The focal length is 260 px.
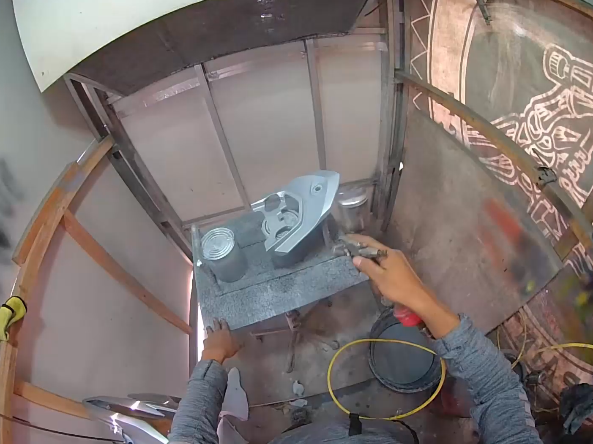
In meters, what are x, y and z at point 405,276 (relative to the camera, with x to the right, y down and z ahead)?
(0.158, 0.077, 0.347)

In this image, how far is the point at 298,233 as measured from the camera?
635mm

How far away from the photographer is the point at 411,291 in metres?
0.338

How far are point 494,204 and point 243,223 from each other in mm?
914

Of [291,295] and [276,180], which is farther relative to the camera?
[276,180]

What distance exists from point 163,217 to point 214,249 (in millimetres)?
913

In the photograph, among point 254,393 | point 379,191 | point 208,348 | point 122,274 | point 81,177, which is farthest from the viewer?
point 379,191

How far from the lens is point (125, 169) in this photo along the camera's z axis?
3.786 feet

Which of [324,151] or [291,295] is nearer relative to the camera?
[291,295]

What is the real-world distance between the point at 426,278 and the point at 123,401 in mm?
1579

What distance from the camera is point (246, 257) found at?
80.6 centimetres

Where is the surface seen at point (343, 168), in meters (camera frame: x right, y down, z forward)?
(0.277, -0.318, 1.499)

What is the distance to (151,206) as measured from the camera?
1.334 meters

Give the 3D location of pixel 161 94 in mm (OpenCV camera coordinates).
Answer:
(-617, -598, 982)

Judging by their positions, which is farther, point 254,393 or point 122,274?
point 254,393

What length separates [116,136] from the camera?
3.358ft

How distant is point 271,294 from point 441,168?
0.912 meters

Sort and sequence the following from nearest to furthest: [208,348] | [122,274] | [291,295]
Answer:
[208,348] → [291,295] → [122,274]

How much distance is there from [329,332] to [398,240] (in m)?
0.709

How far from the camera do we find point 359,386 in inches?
46.34

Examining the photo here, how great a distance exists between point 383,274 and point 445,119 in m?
0.927

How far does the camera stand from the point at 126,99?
36.57 inches

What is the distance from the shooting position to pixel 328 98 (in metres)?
1.195
